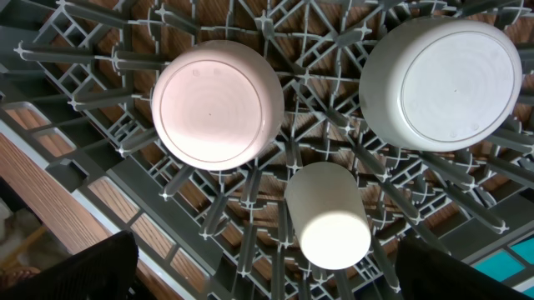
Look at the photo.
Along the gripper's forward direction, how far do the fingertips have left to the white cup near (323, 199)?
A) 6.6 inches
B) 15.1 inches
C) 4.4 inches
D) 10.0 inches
C
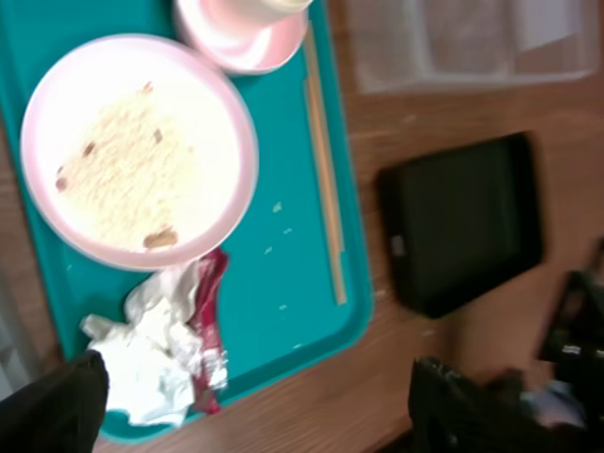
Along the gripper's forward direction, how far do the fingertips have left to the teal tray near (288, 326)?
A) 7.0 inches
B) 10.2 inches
B
